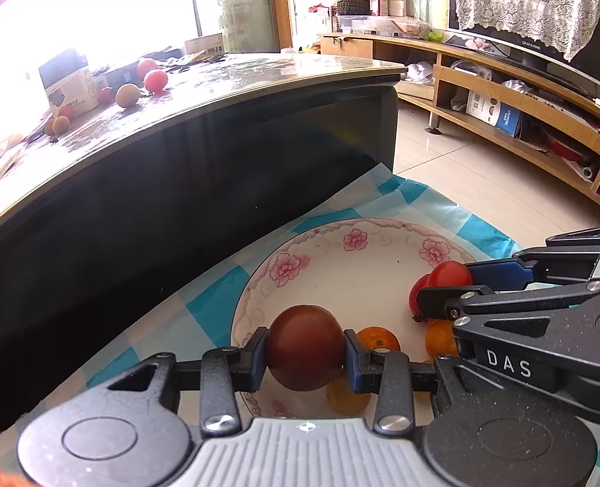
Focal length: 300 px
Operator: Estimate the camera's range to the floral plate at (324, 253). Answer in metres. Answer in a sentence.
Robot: From where the picture was taken, the floral plate at (324, 253) is about 0.224 m away.
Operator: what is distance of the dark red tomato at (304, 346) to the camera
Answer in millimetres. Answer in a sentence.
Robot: The dark red tomato at (304, 346) lies at roughly 121 mm from the camera.
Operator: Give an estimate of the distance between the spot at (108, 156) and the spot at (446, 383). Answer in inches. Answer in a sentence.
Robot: A straight line from the spot at (108, 156) to the spot at (446, 383) would be 7.8 in long.
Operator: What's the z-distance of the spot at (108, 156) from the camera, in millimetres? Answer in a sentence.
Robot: The spot at (108, 156) appears at a camera distance of 146 mm.
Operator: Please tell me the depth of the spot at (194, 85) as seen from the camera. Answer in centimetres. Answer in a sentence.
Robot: Along the camera's viewing axis, the spot at (194, 85) is 24.1 cm out.
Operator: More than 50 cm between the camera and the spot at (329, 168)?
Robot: No.
